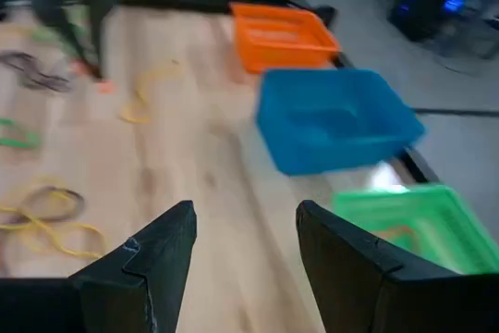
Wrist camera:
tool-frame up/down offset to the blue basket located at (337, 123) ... down: 44 mm
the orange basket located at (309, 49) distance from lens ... 443 mm
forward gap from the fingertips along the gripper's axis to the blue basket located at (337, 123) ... 335 mm
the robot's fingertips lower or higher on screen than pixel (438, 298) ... higher
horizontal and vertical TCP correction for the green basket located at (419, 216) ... right: 215 mm / down: 121 mm
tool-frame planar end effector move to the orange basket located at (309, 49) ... right: 117 mm / up: 57 mm
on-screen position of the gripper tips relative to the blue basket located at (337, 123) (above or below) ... below
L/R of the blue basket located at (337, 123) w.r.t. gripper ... right
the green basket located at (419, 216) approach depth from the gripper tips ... 202 mm
